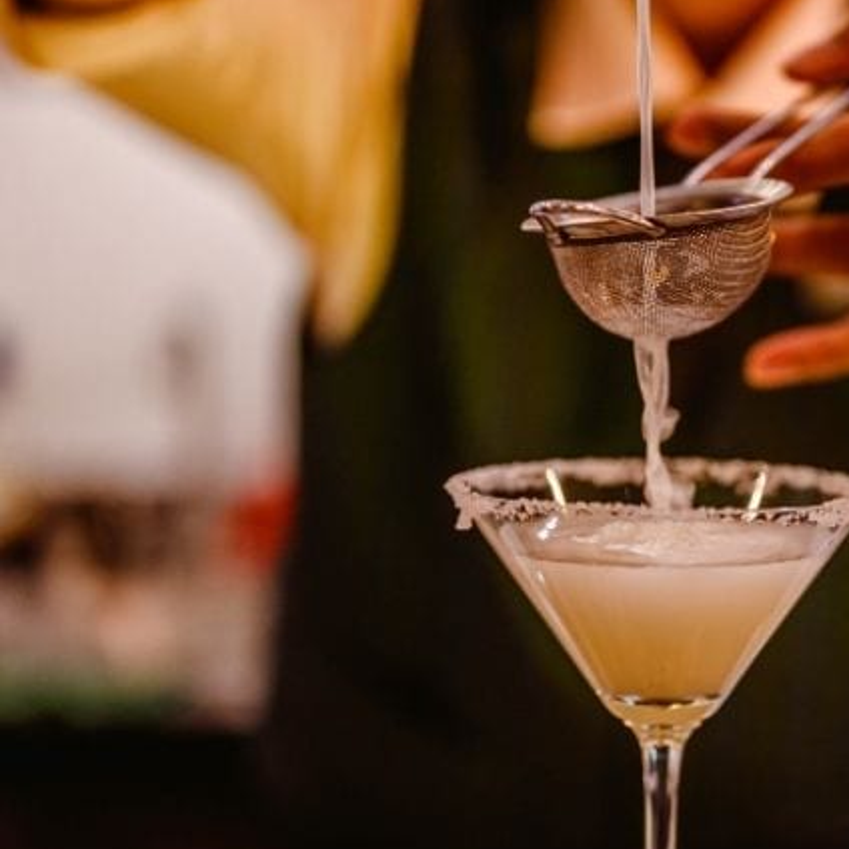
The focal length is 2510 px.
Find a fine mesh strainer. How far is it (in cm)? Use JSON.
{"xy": [677, 237], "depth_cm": 65.4}
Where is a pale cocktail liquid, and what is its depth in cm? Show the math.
Position in the image: (671, 605)
Edges: (555, 629), (815, 573)
Apparent size = sqrt((815 - 555)^2 + (629 - 573)^2) = 266 px
Physical size: about 6.9 cm
Distance from the camera = focal length * physical size / apparent size = 2510 * 6.9 / 266 = 65.1 cm
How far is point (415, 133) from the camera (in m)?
0.969
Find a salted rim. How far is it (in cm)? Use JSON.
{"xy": [629, 469], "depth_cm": 70.6}
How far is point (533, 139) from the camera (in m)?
0.953
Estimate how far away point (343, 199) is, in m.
0.984
